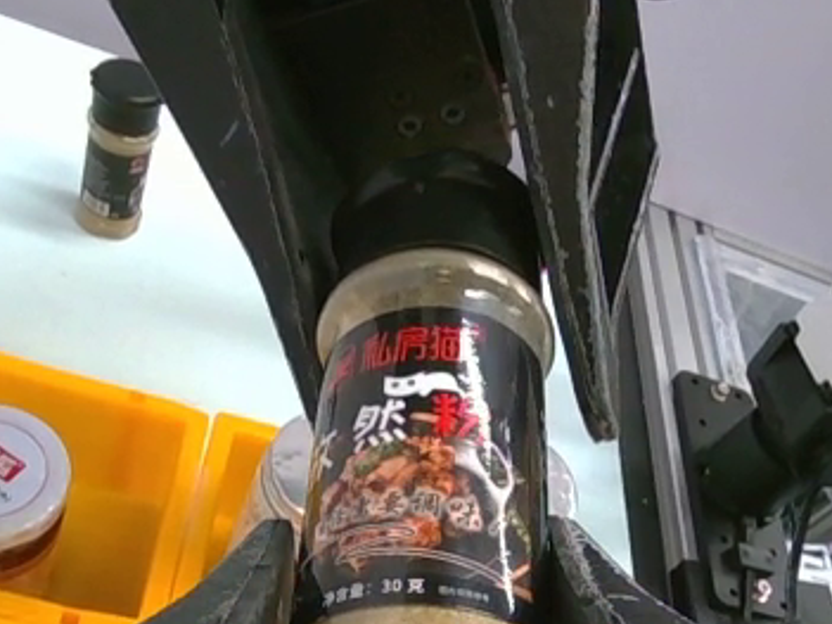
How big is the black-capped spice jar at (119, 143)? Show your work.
Actual size: about 10.5 cm
Endpoints: (110, 235), (129, 61)
Size in the image = sqrt((129 - 110)^2 + (235 - 61)^2) = 175 px
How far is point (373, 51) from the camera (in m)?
0.185
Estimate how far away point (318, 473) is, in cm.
14.3
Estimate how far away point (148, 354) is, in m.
0.534
